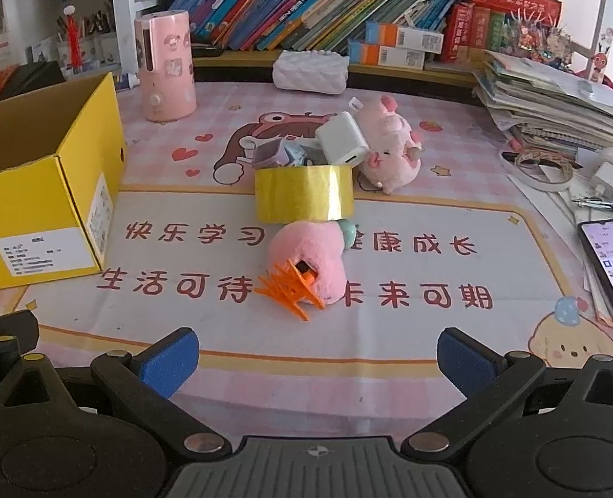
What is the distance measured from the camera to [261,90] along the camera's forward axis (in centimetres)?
62.0

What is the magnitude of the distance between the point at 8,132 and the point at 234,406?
1.422ft

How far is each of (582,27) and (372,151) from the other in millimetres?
858

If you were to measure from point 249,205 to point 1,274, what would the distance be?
0.254 metres

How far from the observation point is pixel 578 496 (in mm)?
36

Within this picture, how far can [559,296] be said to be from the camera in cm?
29.4

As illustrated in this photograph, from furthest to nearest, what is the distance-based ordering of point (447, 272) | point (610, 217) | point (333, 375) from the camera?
point (610, 217) → point (447, 272) → point (333, 375)

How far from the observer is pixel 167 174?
41.7cm

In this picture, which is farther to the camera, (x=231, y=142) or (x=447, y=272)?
(x=231, y=142)

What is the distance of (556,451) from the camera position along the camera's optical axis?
0.154ft

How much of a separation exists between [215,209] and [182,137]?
0.183 metres

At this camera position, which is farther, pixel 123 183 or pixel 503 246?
pixel 123 183

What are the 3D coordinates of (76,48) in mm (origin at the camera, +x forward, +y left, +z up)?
(618, 489, 417)

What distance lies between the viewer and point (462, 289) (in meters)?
0.301

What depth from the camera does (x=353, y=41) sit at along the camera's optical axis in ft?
2.082

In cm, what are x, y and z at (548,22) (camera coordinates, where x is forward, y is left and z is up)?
(55.7, -48.8, 45.7)

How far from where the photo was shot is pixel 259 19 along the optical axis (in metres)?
0.657

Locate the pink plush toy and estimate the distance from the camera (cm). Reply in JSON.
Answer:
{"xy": [312, 262], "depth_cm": 26.0}
